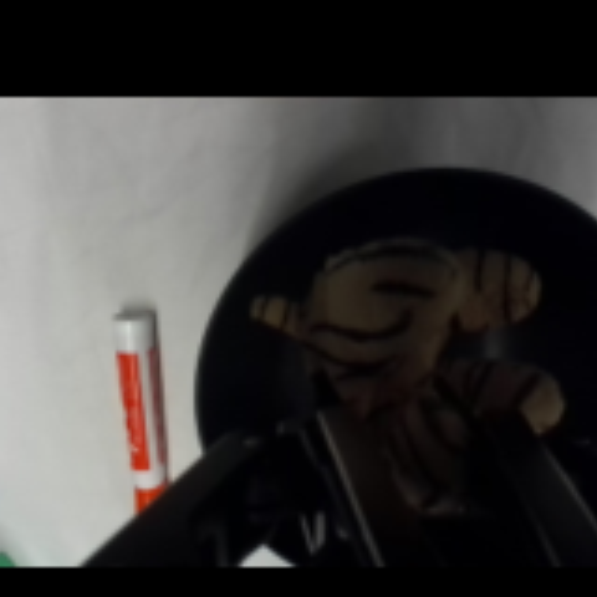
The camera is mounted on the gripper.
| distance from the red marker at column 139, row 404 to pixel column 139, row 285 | 5.9cm. |
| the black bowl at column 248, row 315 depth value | 17.6cm. |
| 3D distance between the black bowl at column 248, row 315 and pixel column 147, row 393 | 8.0cm. |
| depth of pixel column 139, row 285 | 22.0cm. |
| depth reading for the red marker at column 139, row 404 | 21.7cm. |
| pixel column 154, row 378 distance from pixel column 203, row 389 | 6.8cm. |
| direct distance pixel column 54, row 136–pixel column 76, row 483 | 18.0cm. |
